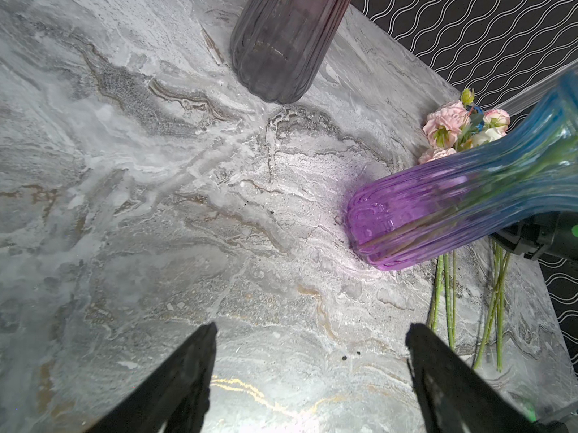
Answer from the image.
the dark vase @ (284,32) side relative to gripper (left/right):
left
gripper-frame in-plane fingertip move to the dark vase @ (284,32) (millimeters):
29 left, 122 up
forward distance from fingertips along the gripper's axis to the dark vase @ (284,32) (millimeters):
219
